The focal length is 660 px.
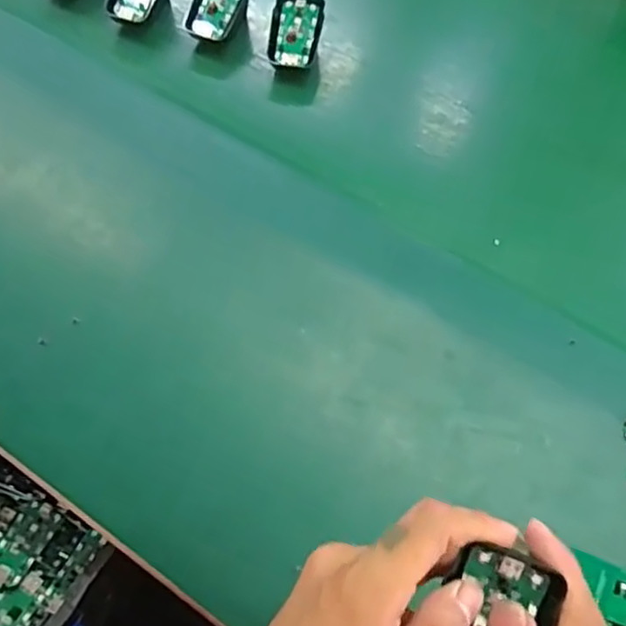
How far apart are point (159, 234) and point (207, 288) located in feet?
0.195

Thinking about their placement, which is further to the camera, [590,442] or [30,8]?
[30,8]

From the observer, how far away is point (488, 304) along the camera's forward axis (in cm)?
49.6

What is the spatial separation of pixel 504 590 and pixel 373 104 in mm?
454

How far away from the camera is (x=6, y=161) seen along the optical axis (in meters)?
0.527

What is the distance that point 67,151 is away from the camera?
0.538 meters

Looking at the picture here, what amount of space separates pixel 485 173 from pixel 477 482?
27.6cm

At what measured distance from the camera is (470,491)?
0.417 m

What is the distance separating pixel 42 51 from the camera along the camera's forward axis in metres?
0.599

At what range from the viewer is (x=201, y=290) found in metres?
0.491

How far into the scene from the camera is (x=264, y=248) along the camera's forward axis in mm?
511

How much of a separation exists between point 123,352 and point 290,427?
0.131 m

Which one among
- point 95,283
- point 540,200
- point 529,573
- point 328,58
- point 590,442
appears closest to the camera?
point 529,573

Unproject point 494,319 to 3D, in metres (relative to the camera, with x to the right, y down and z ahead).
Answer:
(0.132, 0.005, 0.486)

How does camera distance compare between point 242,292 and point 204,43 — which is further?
point 204,43

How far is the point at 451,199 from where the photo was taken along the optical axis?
0.563 m

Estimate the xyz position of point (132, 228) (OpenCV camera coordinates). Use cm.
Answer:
(-13.9, -6.5, 50.9)

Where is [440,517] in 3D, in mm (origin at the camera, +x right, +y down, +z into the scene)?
(48, 78, 252)

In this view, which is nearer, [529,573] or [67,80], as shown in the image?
[529,573]

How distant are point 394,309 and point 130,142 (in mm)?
259

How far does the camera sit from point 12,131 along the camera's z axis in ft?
1.787

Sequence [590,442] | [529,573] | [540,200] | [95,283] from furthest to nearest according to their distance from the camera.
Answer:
1. [540,200]
2. [95,283]
3. [590,442]
4. [529,573]

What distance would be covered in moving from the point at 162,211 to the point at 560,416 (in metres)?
0.327
